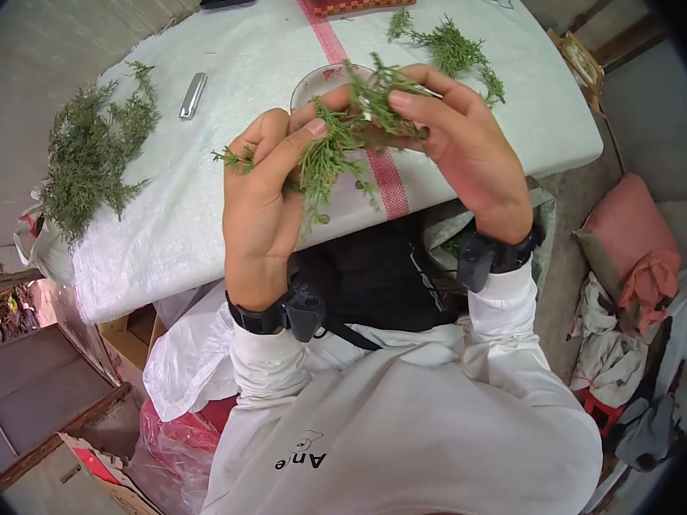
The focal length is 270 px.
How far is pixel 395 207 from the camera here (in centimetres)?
31.5

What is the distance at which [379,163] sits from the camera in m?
0.304

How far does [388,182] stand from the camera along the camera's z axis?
306 mm

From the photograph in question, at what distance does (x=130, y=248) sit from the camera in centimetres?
30.6

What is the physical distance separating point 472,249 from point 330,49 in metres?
0.323

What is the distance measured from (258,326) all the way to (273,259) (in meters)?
0.074

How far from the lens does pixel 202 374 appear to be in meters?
0.496

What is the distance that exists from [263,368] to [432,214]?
0.387 metres

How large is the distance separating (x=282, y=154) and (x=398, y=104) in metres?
0.085

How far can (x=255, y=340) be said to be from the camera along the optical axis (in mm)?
254

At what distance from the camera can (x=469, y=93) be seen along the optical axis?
0.524 feet

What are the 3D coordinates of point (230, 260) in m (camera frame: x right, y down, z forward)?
(-0.088, 0.003, 0.194)

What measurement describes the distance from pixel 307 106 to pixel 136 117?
320 millimetres

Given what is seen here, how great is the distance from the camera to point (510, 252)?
211mm

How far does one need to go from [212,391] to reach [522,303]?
31.43 inches

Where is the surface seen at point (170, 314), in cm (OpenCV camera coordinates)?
(-50.2, 17.1, 64.1)

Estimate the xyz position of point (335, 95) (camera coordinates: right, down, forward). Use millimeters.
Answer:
(-4, -112, 159)

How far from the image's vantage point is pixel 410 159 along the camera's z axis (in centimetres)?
30.3
